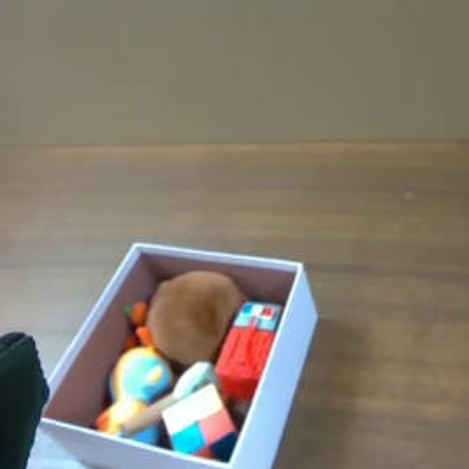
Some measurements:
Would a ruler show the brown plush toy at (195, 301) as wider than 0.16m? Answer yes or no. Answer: no
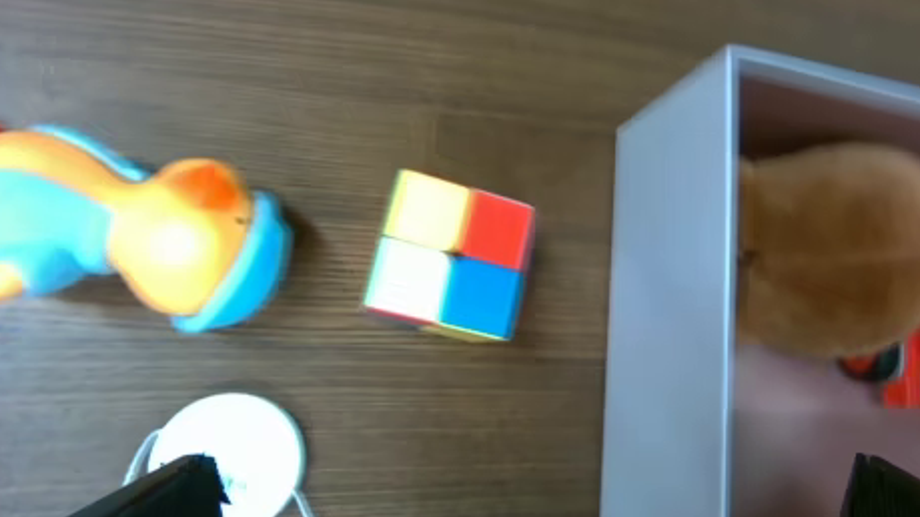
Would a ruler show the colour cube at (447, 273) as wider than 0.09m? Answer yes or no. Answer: no
